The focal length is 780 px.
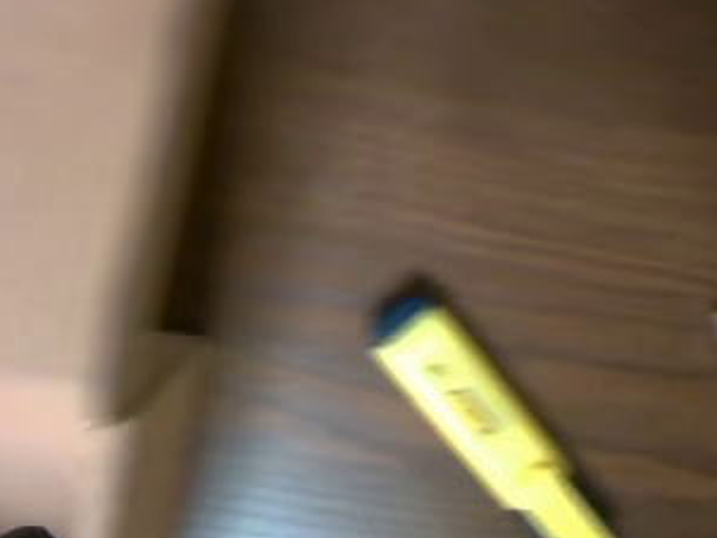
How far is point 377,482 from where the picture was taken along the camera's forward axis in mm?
271

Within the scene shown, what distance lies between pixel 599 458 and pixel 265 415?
0.120m

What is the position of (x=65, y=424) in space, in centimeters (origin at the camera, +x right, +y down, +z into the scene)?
(-9.8, 5.3, 26.8)

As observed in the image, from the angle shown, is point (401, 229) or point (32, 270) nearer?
point (32, 270)

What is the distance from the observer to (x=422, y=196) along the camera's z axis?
26.3cm

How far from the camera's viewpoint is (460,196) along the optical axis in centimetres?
26.3

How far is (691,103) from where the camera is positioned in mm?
260

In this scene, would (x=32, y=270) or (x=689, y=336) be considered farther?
(x=689, y=336)

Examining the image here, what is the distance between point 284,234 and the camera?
0.263 metres

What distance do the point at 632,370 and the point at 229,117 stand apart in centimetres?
16.4

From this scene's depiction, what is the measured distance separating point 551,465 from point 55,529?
171mm

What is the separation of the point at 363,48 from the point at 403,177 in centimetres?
4.4

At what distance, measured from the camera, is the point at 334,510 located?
10.68 inches

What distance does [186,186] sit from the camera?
0.860 feet

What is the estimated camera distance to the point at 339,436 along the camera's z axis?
0.269 meters

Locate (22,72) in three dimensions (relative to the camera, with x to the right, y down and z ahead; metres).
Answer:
(-0.070, -0.041, 0.169)

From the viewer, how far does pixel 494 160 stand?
0.262 meters

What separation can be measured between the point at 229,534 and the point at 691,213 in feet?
0.649

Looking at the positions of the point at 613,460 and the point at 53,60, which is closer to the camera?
the point at 53,60

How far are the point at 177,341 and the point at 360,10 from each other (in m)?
0.125

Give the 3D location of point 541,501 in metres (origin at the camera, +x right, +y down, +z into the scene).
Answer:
(0.063, 0.079, 0.256)
